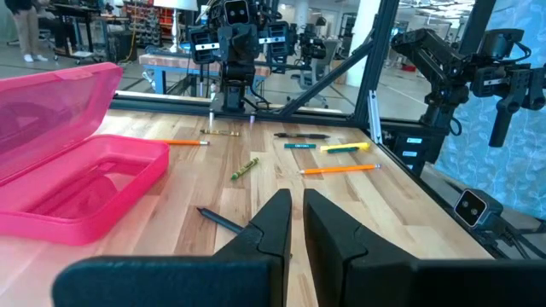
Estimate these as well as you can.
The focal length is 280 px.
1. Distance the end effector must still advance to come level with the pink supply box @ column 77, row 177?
275 mm
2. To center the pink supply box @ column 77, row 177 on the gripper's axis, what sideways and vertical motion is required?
left by 306 mm, down by 115 mm
